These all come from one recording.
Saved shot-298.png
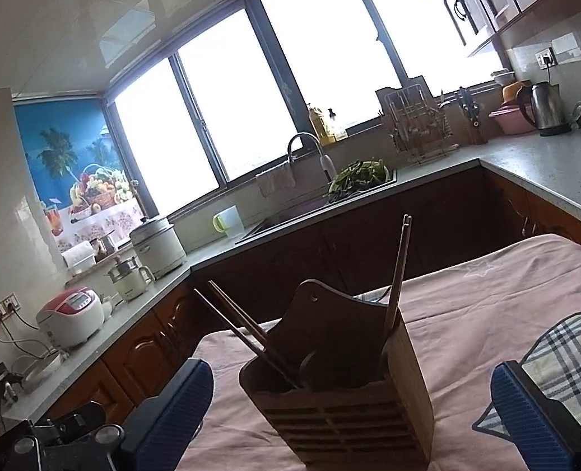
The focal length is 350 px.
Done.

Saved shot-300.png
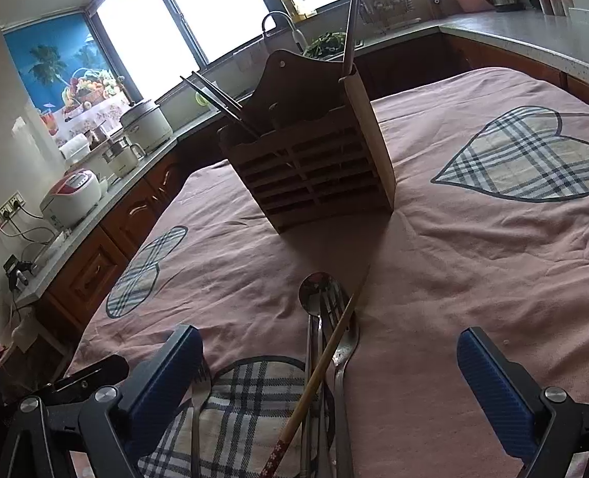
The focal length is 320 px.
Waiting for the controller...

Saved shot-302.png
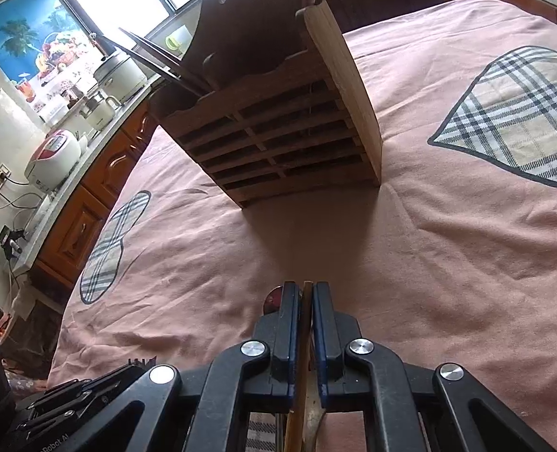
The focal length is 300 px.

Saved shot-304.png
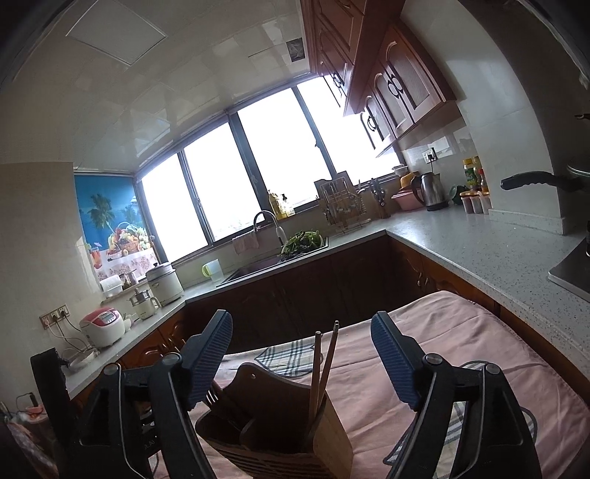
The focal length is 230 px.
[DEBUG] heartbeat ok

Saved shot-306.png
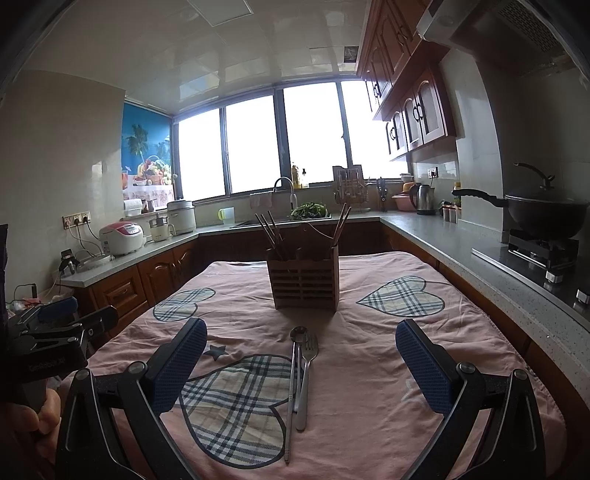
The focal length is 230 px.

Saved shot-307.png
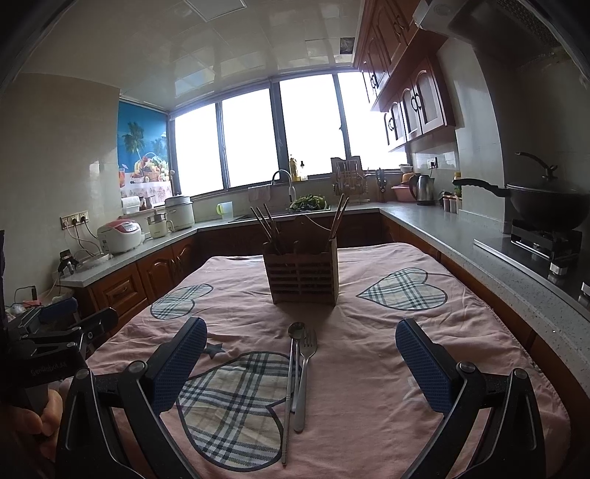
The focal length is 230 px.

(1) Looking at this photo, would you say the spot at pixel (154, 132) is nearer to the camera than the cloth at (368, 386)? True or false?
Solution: false
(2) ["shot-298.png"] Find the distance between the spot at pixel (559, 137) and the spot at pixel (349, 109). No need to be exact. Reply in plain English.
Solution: Going straight from the spot at pixel (559, 137) to the spot at pixel (349, 109) covers 1.3 m.
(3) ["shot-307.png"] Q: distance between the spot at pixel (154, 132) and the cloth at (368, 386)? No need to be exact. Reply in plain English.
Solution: As the crow flies, the spot at pixel (154, 132) to the cloth at (368, 386) is 2.9 m.
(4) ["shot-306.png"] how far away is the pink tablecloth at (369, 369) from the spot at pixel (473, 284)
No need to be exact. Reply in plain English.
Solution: The spot at pixel (473, 284) and the pink tablecloth at (369, 369) sit about 0.3 m from each other.
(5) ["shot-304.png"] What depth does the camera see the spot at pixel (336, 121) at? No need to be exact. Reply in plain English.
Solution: The depth at the spot at pixel (336, 121) is 1.8 m.
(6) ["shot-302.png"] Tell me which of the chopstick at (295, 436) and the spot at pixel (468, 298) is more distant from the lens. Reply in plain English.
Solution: Out of the chopstick at (295, 436) and the spot at pixel (468, 298), the one further from the camera is the spot at pixel (468, 298).
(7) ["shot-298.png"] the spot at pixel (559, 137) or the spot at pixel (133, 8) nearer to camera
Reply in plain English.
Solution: Between the spot at pixel (133, 8) and the spot at pixel (559, 137), the nearer to the camera turns out to be the spot at pixel (559, 137).
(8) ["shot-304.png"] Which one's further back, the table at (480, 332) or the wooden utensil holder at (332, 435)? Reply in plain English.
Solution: When the table at (480, 332) and the wooden utensil holder at (332, 435) are compared by camera distance, the farther is the table.
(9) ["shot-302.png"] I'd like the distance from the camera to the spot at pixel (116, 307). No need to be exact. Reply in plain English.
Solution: The spot at pixel (116, 307) lies at roughly 0.3 m from the camera.
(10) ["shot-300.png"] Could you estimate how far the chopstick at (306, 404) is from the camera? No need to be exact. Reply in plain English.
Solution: The camera sees the chopstick at (306, 404) at a depth of 0.2 m.
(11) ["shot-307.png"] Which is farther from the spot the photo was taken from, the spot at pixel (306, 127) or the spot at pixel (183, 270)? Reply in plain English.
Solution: In terms of distance to the camera, between the spot at pixel (306, 127) and the spot at pixel (183, 270) the larger belongs to the spot at pixel (306, 127).
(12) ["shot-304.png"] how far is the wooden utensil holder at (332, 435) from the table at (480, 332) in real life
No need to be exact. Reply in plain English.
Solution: distance from the table at (480, 332) to the wooden utensil holder at (332, 435) is roughly 0.3 m
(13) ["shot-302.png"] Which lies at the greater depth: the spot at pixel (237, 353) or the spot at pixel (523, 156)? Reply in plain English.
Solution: For the spot at pixel (237, 353) versus the spot at pixel (523, 156), the deeper object is the spot at pixel (523, 156).
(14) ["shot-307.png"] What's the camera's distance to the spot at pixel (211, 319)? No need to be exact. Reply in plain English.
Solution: The depth of the spot at pixel (211, 319) is 0.5 m.
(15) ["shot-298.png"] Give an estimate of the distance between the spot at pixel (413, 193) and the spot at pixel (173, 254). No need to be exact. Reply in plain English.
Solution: Between the spot at pixel (413, 193) and the spot at pixel (173, 254), the distance is 1.3 m.
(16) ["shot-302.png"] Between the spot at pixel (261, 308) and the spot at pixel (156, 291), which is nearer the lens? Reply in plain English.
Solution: Of the two, the spot at pixel (156, 291) and the spot at pixel (261, 308), the one nearest the camera is the spot at pixel (261, 308).
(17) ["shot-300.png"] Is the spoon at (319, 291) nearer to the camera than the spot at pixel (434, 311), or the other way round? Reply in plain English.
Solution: Between the spot at pixel (434, 311) and the spoon at (319, 291), the lens is nearest to the spot at pixel (434, 311).
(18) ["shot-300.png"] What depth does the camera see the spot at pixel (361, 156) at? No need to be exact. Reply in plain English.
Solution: The camera sees the spot at pixel (361, 156) at a depth of 0.3 m.
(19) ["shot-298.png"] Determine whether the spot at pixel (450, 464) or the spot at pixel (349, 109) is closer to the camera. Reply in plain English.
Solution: For the spot at pixel (450, 464) versus the spot at pixel (349, 109), closer to the camera is the spot at pixel (450, 464).
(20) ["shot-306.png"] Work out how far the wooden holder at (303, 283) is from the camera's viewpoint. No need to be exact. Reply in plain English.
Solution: The depth at the wooden holder at (303, 283) is 0.5 m.
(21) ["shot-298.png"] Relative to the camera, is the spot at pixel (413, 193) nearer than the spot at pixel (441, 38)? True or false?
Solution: true
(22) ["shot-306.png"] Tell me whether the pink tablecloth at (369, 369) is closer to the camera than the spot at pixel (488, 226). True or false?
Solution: true
